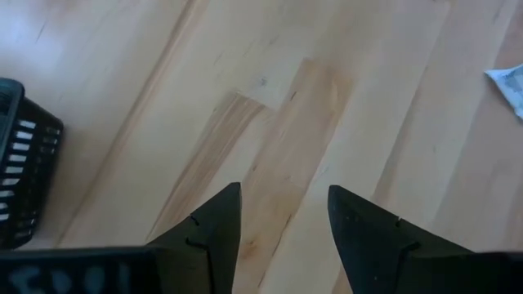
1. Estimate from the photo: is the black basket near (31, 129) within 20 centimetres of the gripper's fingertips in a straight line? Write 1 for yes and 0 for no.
1
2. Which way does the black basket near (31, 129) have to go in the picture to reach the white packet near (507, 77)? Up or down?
up
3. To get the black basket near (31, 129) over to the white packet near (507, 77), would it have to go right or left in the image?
right
